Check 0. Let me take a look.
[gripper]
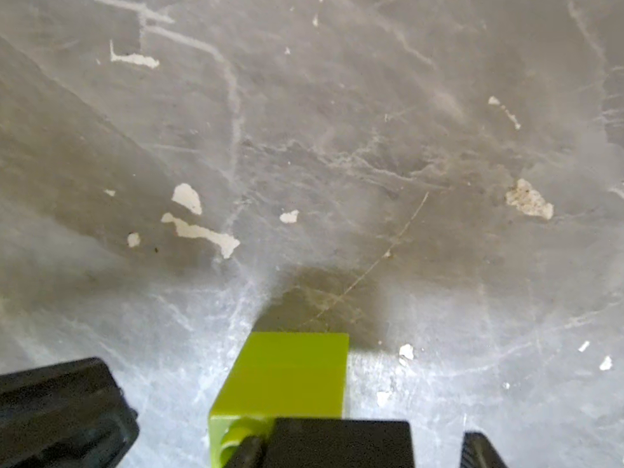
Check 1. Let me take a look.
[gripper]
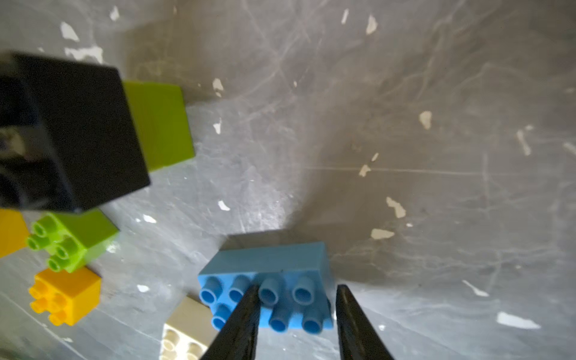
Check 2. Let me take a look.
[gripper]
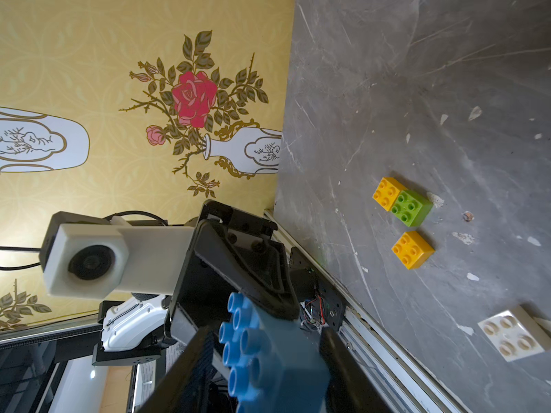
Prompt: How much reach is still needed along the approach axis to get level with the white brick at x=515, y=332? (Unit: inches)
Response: 2.8 in

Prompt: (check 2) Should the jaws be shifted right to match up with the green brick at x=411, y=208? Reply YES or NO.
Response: YES

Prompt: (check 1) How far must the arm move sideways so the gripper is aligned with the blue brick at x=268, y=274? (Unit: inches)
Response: 0.5 in left

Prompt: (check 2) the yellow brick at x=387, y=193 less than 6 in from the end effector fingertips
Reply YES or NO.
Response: NO

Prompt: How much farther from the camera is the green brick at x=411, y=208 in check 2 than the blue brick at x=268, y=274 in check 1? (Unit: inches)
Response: 7.3 in

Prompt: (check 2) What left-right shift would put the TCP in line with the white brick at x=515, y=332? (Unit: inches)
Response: 8.6 in right

